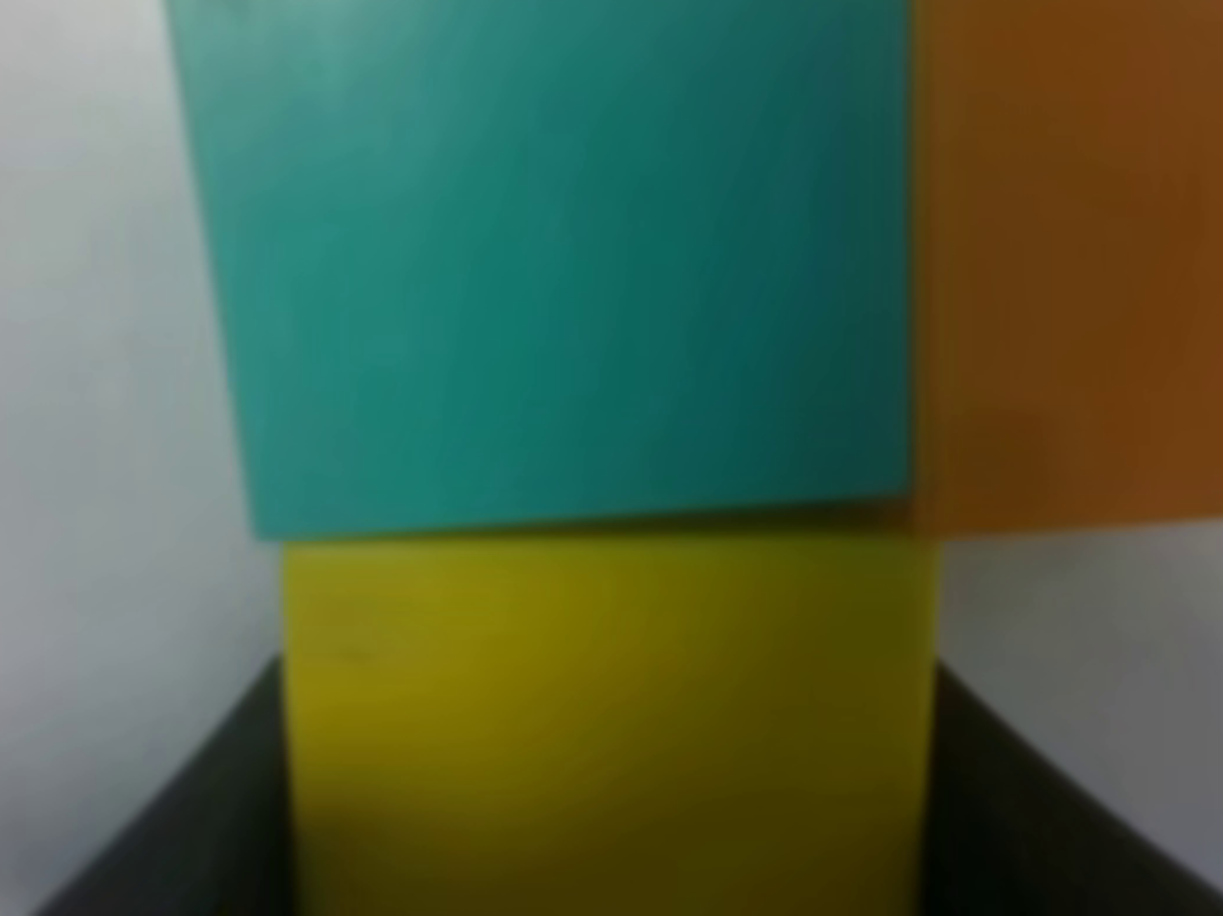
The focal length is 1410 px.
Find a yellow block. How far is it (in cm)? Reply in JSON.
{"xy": [610, 718], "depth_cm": 9.5}
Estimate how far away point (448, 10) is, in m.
0.080
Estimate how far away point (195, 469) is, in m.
0.113
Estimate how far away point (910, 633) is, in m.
0.094
